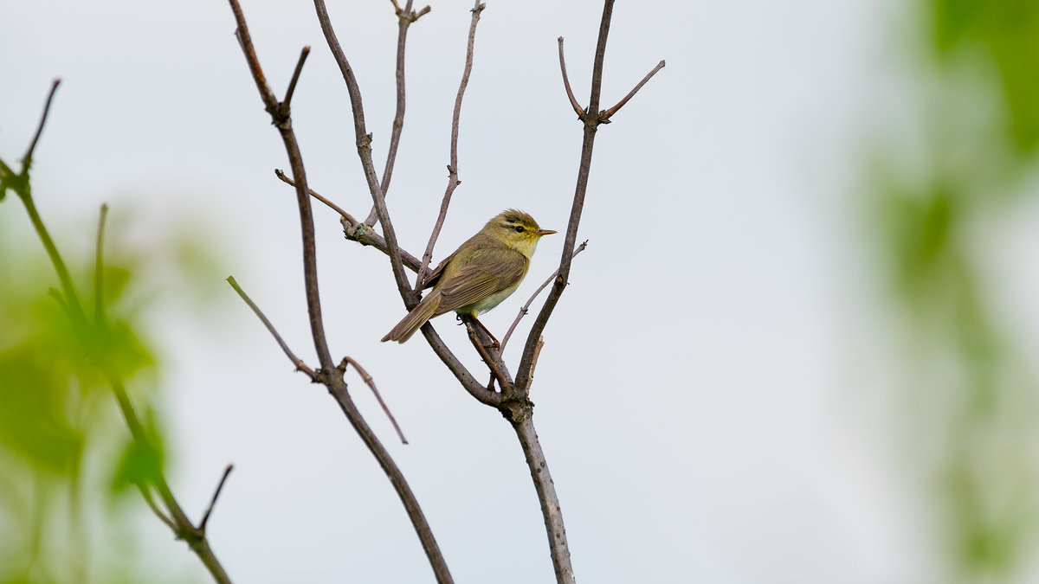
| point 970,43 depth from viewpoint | 188mm |
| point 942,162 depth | 192mm |
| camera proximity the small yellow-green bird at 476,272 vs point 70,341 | point 70,341 |
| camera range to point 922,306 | 191mm |
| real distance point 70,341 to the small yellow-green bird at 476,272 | 520mm |
